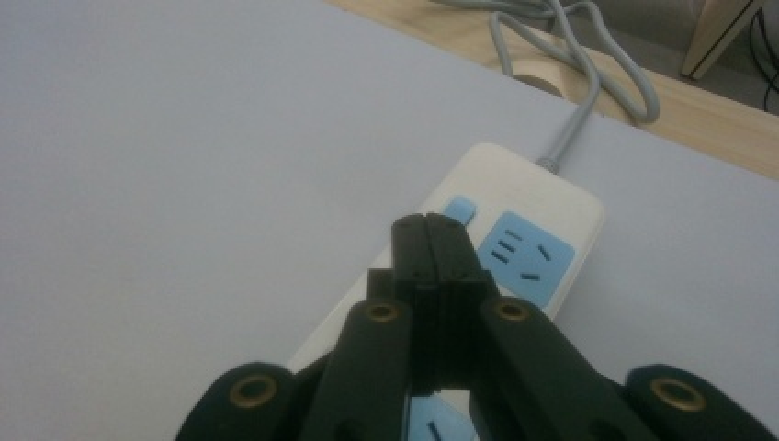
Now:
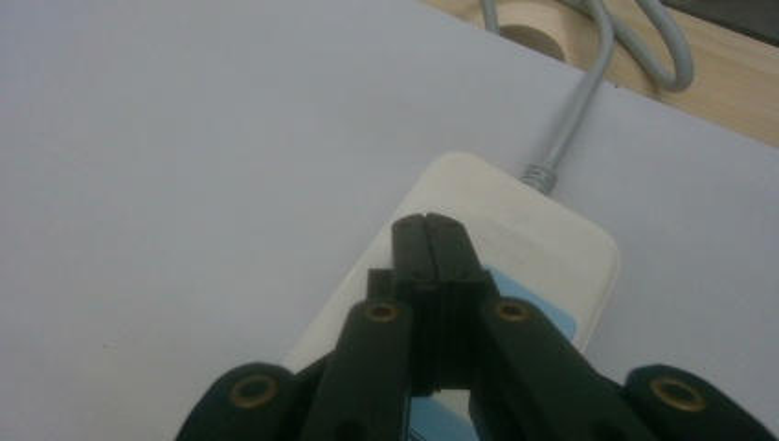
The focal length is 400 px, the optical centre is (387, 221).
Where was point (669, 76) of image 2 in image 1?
[642, 111]
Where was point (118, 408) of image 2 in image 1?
[238, 313]
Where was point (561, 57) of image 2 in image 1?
[559, 95]
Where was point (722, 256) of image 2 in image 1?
[686, 232]
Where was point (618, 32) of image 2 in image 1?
[603, 81]
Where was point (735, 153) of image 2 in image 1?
[693, 163]
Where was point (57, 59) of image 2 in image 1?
[191, 82]
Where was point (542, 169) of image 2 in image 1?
[549, 160]
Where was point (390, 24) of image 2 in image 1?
[432, 68]
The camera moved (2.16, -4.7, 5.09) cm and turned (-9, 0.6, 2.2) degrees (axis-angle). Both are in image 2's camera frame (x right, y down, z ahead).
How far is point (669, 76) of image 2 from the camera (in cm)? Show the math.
Same point in image 1: (642, 111)
Lens distortion: small
Without the rotation = (642, 111) rotated by (9, -0.6, -2.2) degrees = (645, 30)
Parallax in y = 30 - 76 = -46 px
Pixels from centre = 30 - 221 = -191 px
Depth = (focal length * move down - pixels from centre * move ahead) / parallax = (400 * (-4.7) - (-191) * 5.09) / (-46) = (-1880 - (-972.19)) / (-46) = -907.81 / (-46) = 19.7 cm
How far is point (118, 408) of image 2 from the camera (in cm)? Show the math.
Same point in image 1: (238, 313)
Lens distortion: small
Without the rotation = (238, 313) rotated by (9, -0.6, -2.2) degrees = (239, 254)
Parallax in y = 254 - 408 = -154 px
Pixels from centre = 254 - 221 = 33 px
Depth = (focal length * move down - pixels from centre * move ahead) / parallax = (400 * (-4.7) - 33 * 5.09) / (-154) = (-1880 - 167.97) / (-154) = -2047.97 / (-154) = 13.3 cm
